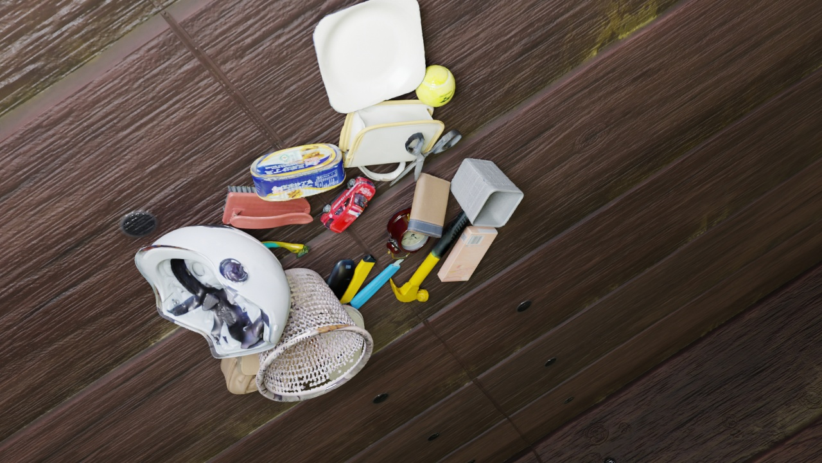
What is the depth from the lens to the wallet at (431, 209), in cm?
114.3
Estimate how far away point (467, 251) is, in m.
1.36
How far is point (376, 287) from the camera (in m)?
1.30
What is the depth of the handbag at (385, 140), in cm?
101.3
